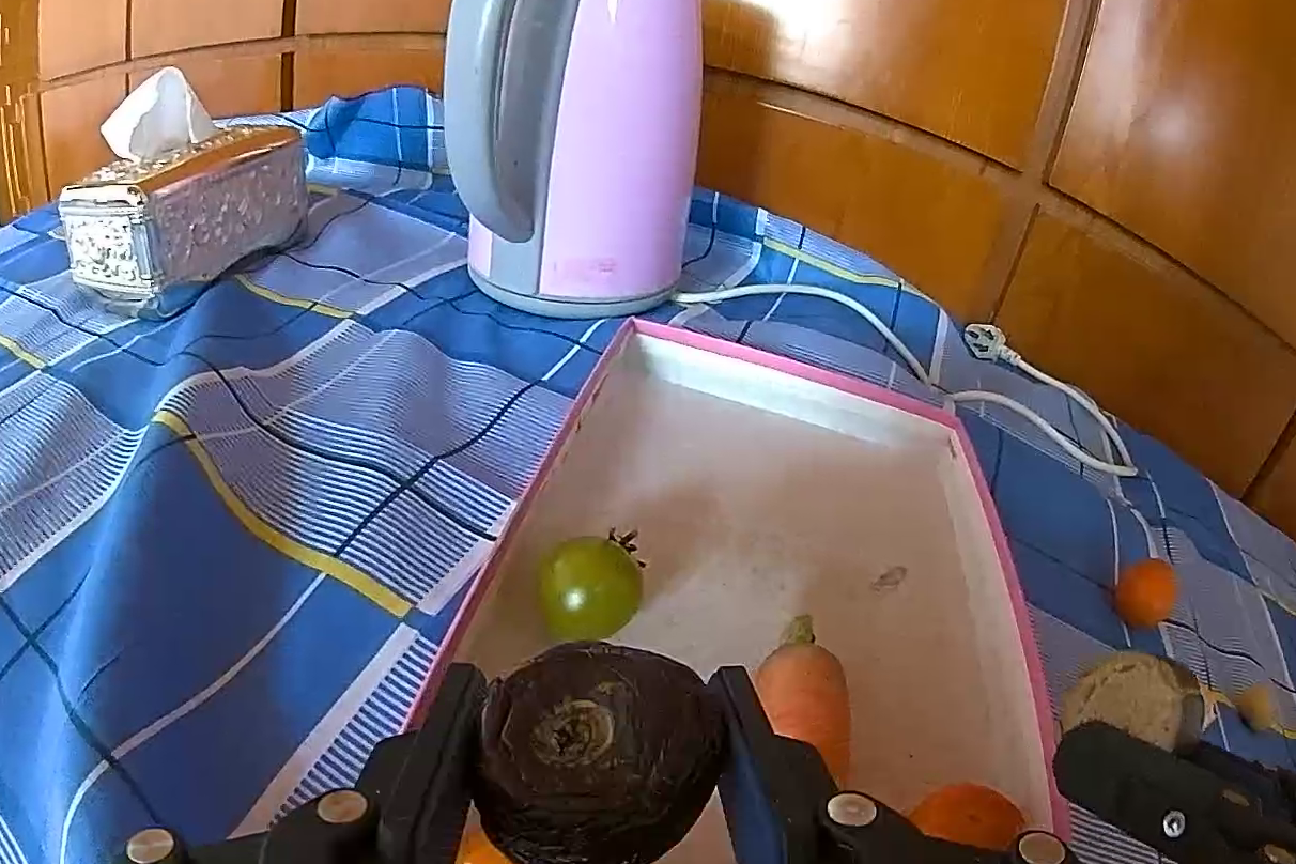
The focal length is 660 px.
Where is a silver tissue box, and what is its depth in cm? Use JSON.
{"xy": [187, 217], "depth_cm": 33.1}
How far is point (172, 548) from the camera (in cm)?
19.0
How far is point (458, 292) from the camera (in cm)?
39.7
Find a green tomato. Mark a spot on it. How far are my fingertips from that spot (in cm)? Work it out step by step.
Where the fingertips would meet: pixel (591, 680), depth ≈ 13.1 cm
Green tomato: pixel (587, 585), depth ≈ 19.2 cm
Ahead = object depth − fingertip depth = 19.2 − 13.1 = 6.1 cm
Right of the fingertips ≈ -0.1 cm
Down from the fingertips ≈ -1.2 cm
Distance = √(ahead² + right² + down²) = √(6.1² + (-0.1)² + (-1.2)²) = 6.2 cm
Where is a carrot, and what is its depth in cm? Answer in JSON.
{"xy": [807, 700], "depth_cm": 16.7}
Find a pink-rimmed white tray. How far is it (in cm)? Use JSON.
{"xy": [813, 512], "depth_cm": 27.4}
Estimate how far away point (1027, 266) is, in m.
0.44
